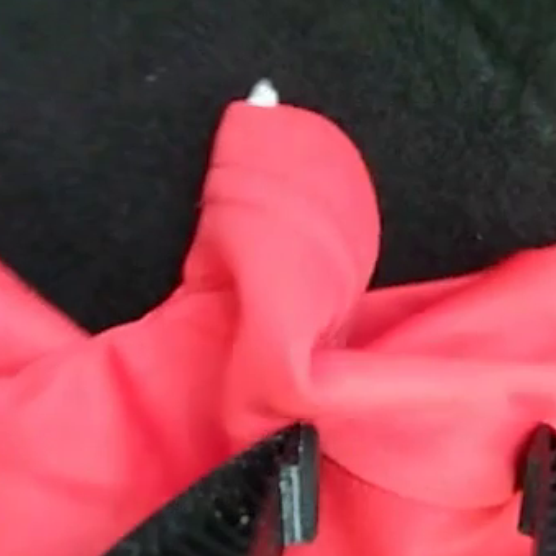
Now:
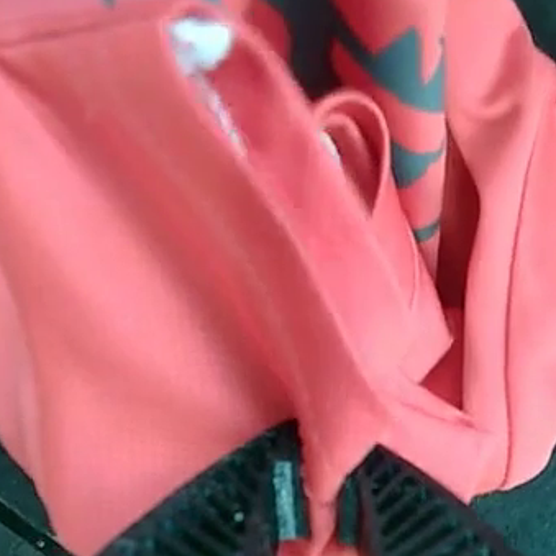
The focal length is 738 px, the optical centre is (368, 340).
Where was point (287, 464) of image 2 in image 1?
moved
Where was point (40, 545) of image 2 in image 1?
out of view
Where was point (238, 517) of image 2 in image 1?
on the gripper
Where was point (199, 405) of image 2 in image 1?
out of view
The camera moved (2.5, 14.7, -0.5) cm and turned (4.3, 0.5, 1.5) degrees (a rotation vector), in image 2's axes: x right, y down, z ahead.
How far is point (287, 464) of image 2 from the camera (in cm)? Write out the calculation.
Same point in image 1: it moved, so can't triangulate
Depth by eye ≈ 12.2 cm
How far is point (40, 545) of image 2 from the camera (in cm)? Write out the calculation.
Same point in image 1: out of view, so can't triangulate
Depth by eye ≈ 22.4 cm
